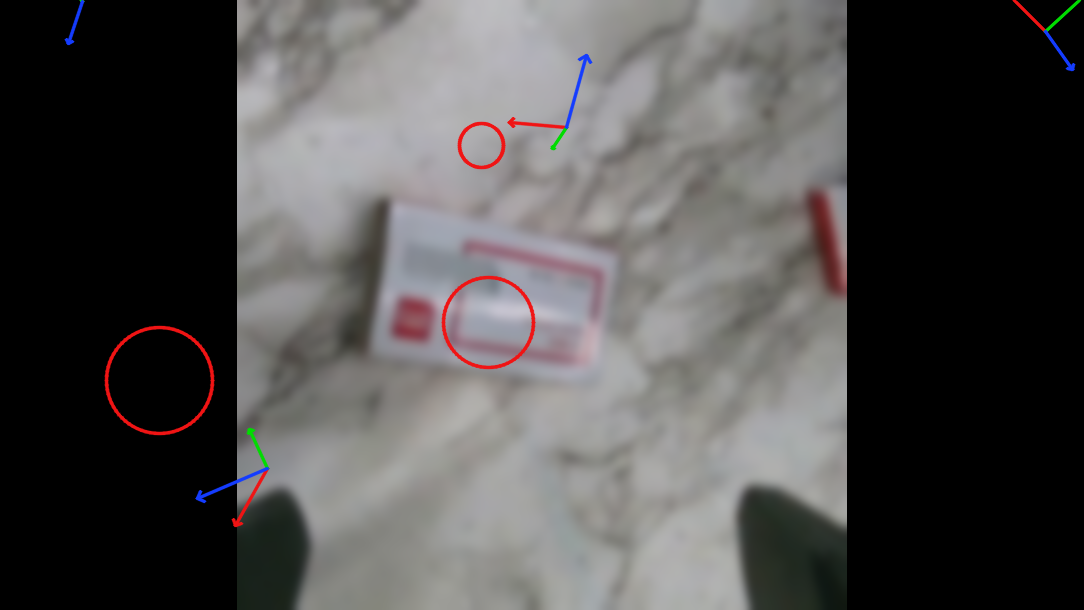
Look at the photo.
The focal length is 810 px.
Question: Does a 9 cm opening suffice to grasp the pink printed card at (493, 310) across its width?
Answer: yes

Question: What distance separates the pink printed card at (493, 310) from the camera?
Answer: about 21 cm

